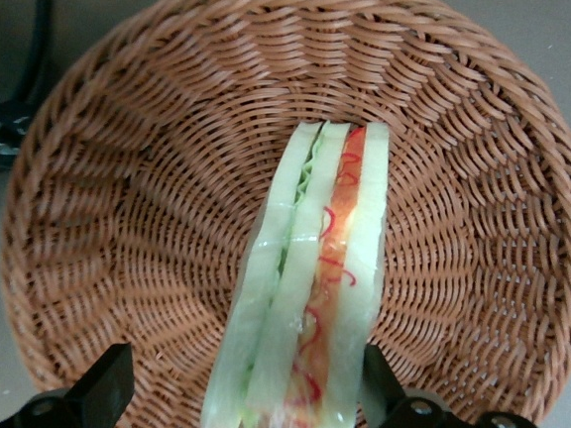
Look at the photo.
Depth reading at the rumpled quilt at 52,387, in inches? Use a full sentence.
I don't see a rumpled quilt.
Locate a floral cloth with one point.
This photo doesn't show any floral cloth.
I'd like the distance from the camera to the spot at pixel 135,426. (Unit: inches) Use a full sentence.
The distance between the lens and the spot at pixel 135,426 is 8.7 in.
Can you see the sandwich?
yes
